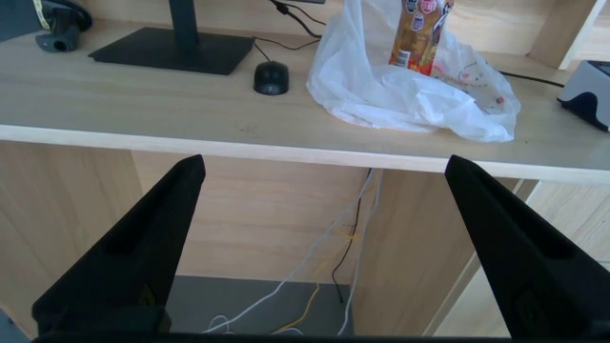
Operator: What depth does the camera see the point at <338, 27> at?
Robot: 45 cm.
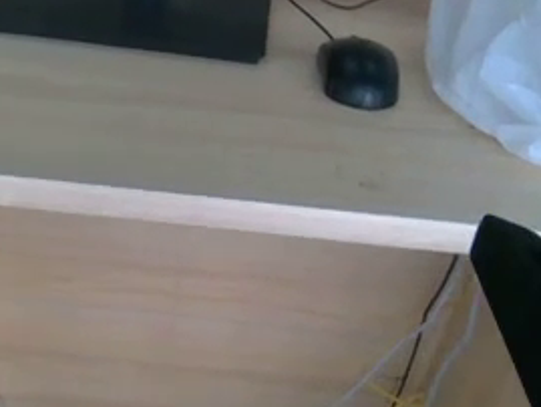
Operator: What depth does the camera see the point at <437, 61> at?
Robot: 50 cm.
